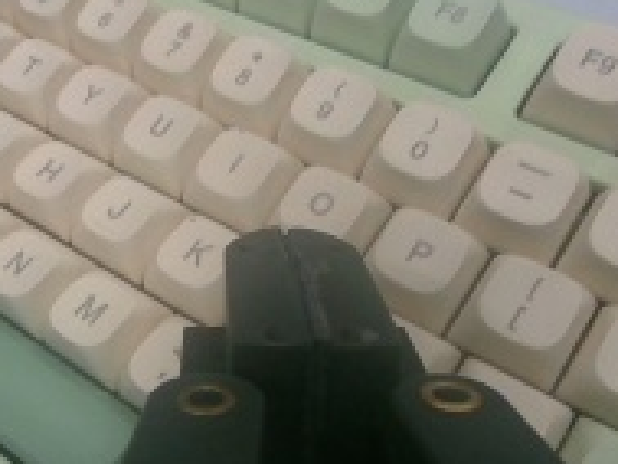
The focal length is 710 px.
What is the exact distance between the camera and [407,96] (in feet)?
0.472

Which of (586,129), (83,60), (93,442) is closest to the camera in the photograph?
(93,442)

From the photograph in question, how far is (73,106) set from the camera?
0.481 ft

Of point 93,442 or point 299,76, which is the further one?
point 299,76

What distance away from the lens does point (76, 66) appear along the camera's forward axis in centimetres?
15.4

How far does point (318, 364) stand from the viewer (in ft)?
0.252

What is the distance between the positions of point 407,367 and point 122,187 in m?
0.076

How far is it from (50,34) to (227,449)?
12.8cm

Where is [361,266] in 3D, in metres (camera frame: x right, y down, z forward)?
(0.007, 0.005, 0.097)

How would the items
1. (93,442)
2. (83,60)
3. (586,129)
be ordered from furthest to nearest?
(83,60), (586,129), (93,442)

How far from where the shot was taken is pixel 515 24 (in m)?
0.151

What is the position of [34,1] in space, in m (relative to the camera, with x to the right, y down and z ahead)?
(-0.063, -0.053, 0.162)

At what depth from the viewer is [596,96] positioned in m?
0.130

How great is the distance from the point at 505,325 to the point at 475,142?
0.034 meters

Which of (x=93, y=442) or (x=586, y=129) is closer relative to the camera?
(x=93, y=442)

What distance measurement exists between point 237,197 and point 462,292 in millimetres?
43

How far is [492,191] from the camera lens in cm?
12.4

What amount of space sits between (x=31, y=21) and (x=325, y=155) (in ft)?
0.262

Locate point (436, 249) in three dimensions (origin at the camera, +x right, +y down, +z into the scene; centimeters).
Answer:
(2.1, 0.3, 12.1)

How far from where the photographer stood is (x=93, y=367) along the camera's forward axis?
0.387ft

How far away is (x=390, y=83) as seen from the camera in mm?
146
